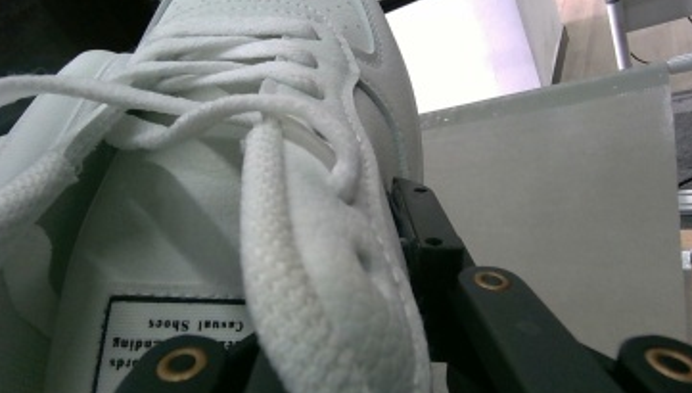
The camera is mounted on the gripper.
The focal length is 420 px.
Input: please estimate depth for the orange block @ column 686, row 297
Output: Not in the image.
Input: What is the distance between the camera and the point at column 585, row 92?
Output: Roughly 305mm.
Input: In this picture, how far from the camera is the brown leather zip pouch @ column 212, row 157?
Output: Brown leather zip pouch not visible.
